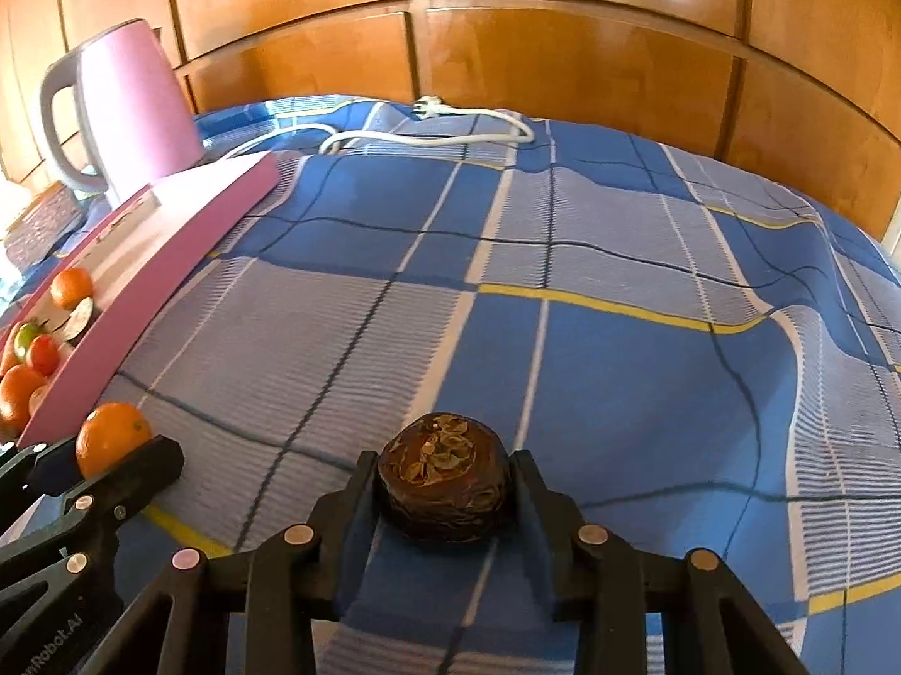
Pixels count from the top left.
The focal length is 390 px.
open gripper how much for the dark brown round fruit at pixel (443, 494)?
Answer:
3.7 cm
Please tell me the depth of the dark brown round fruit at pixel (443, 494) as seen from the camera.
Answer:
9.8 cm
